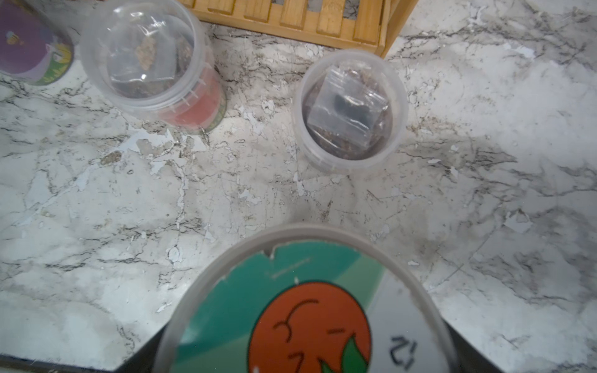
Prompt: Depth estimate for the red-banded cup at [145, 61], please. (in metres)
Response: 0.124 metres

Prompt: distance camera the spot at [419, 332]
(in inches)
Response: 2.3 inches

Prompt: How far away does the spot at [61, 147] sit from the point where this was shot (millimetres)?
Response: 177 millimetres

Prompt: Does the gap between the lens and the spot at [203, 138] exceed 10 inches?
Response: no

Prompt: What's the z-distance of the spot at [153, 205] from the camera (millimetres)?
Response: 175 millimetres

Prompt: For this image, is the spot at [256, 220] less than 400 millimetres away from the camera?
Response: yes

